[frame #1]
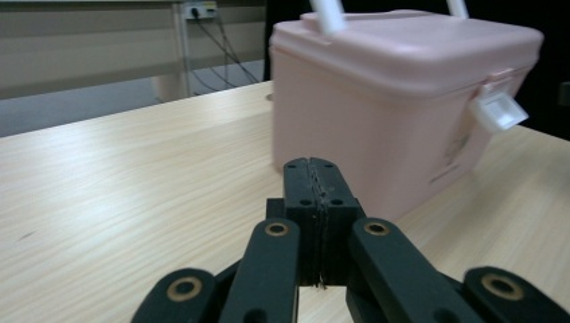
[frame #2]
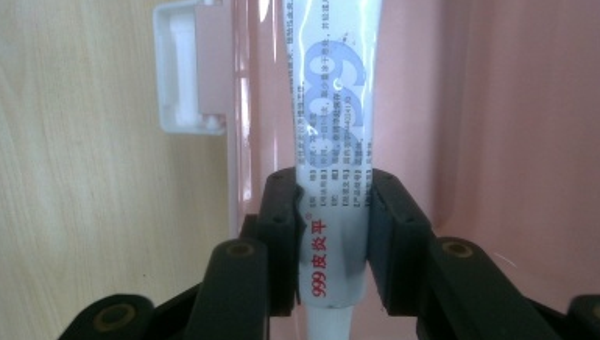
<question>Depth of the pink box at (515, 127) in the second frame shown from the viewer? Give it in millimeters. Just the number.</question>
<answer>198</answer>
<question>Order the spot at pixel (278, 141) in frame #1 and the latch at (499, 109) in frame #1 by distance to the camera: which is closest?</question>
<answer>latch at (499, 109) in frame #1</answer>
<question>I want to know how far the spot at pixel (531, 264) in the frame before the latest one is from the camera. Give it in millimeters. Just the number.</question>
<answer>231</answer>
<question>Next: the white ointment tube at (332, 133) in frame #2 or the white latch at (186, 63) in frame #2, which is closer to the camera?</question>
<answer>white ointment tube</answer>
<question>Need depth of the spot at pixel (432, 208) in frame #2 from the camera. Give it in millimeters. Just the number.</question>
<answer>258</answer>
